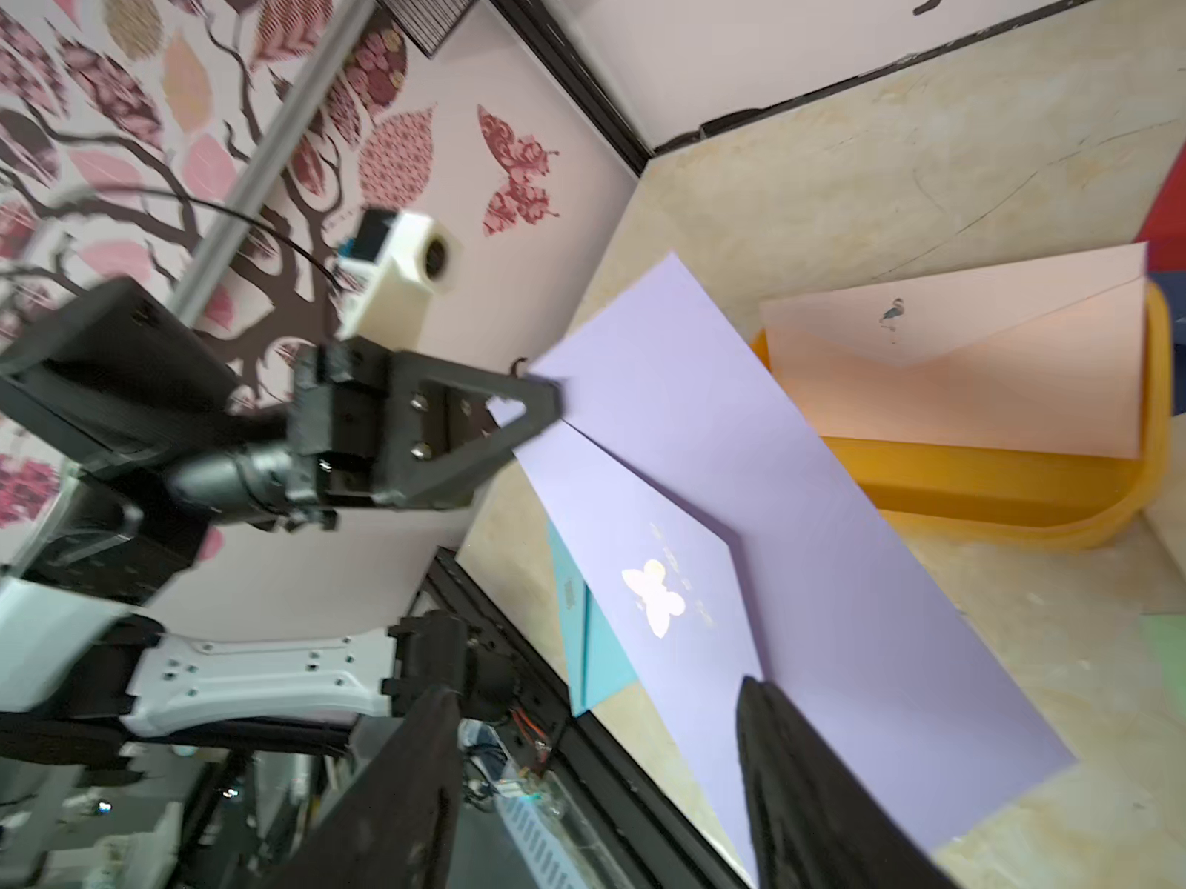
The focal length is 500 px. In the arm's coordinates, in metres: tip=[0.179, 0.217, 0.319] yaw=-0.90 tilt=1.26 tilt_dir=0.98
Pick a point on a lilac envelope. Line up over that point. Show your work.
Lilac envelope: pixel (791, 538)
Going straight down, the gripper lands at: (991, 809)
Gap right in the image ≈ 0.006 m (measured in the arm's xy plane; from this camera angle, the point appears left of the landing spot)
Gap up in the image ≈ 0.068 m
Image right, in the arm's axes = (cos(yaw), sin(yaw)) = (cos(-0.90), sin(-0.90)) = (0.622, -0.783)
Image up, in the arm's axes = (-sin(yaw), cos(yaw)) = (0.783, 0.622)
Move = gap right * image right + gap up * image up = 0.006 * (0.622, -0.783) + 0.068 * (0.783, 0.622) = (0.057, 0.038) m
New position = tip + move = (0.179, 0.217) + (0.057, 0.038) = (0.236, 0.255) m
Length of the move = sqrt(0.057^2 + 0.038^2) = 0.069 m
Already lined up (within 0.02 m)? 0.069 >= 0.02, so no
